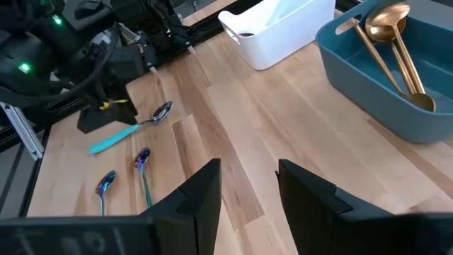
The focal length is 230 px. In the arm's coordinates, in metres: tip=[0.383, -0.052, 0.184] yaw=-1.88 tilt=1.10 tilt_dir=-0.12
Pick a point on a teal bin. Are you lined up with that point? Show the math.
Teal bin: at (423, 127)
Going straight down, the gripper lands at: (302, 254)
Gap right in the picture ≈ 0.147 m
Gap up in the picture ≈ 0.096 m
Picture right, in the arm's axes = (cos(yaw), sin(yaw)) = (cos(-1.88), sin(-1.88)) = (-0.304, -0.953)
Picture up, in the arm's axes = (-sin(yaw), cos(yaw)) = (0.953, -0.304)
Move = gap right * picture right + gap up * picture up = 0.147 * (-0.304, -0.953) + 0.096 * (0.953, -0.304) = (0.047, -0.169) m
New position = tip + move = (0.383, -0.052) + (0.047, -0.169) = (0.430, -0.221) m
Distance to move = sqrt(0.047^2 + (-0.169)^2) = 0.175 m
Lined up (within 0.02 m)? 0.175 >= 0.02, so no
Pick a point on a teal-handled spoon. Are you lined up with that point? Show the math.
Teal-handled spoon: at (142, 158)
Going straight down, the gripper lands at: (302, 254)
Gap right in the picture ≈ -0.237 m
Gap up in the picture ≈ 0.160 m
Picture right, in the arm's axes = (cos(yaw), sin(yaw)) = (cos(-1.88), sin(-1.88)) = (-0.304, -0.953)
Picture up, in the arm's axes = (-sin(yaw), cos(yaw)) = (0.953, -0.304)
Move = gap right * picture right + gap up * picture up = -0.237 * (-0.304, -0.953) + 0.160 * (0.953, -0.304) = (0.225, 0.177) m
New position = tip + move = (0.383, -0.052) + (0.225, 0.177) = (0.608, 0.125) m
Distance to move = sqrt(0.225^2 + 0.177^2) = 0.286 m
Lined up (within 0.02 m)? 0.286 >= 0.02, so no
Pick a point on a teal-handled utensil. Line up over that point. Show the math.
Teal-handled utensil: at (104, 144)
Going straight down, the gripper lands at: (302, 254)
Gap right in the picture ≈ -0.341 m
Gap up in the picture ≈ 0.211 m
Picture right, in the arm's axes = (cos(yaw), sin(yaw)) = (cos(-1.88), sin(-1.88)) = (-0.304, -0.953)
Picture up, in the arm's axes = (-sin(yaw), cos(yaw)) = (0.953, -0.304)
Move = gap right * picture right + gap up * picture up = -0.341 * (-0.304, -0.953) + 0.211 * (0.953, -0.304) = (0.305, 0.261) m
New position = tip + move = (0.383, -0.052) + (0.305, 0.261) = (0.688, 0.209) m
Distance to move = sqrt(0.305^2 + 0.261^2) = 0.401 m
Already lined up (within 0.02 m)? 0.401 >= 0.02, so no
